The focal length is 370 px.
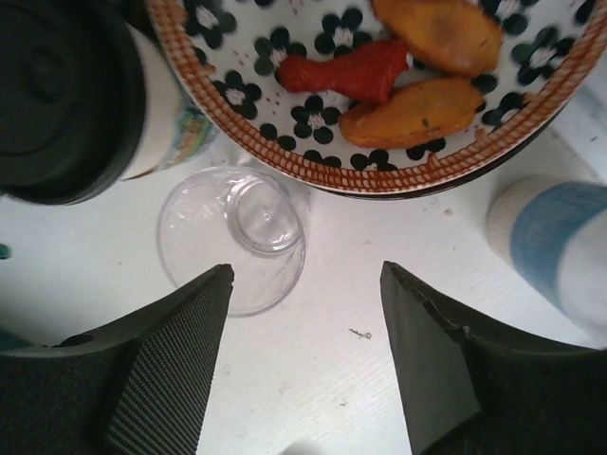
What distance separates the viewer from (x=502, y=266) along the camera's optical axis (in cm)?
23.4

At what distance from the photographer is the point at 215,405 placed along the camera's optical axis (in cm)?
29.0

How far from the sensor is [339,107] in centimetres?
19.9

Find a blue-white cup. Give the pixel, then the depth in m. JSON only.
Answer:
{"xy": [560, 246], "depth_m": 0.145}

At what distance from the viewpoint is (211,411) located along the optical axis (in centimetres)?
29.2

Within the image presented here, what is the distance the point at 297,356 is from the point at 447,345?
8.08 inches

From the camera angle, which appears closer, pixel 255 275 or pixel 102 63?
pixel 102 63

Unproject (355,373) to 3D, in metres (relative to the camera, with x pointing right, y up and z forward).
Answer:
(0.035, -0.102, 0.265)

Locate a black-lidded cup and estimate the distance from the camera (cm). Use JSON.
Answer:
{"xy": [57, 95], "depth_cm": 12.4}

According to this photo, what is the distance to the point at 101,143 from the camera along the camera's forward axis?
135 mm

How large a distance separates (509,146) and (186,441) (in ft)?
0.577

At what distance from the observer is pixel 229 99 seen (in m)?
0.183

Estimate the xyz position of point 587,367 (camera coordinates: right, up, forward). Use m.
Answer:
(0.033, -0.016, 0.043)

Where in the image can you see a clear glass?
[232,237]

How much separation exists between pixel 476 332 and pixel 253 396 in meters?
0.242

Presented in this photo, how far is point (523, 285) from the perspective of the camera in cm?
23.4

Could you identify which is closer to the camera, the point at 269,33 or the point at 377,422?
the point at 269,33

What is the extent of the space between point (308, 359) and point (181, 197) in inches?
5.75

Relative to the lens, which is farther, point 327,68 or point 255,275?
point 255,275

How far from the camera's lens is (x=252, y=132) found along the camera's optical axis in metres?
0.185
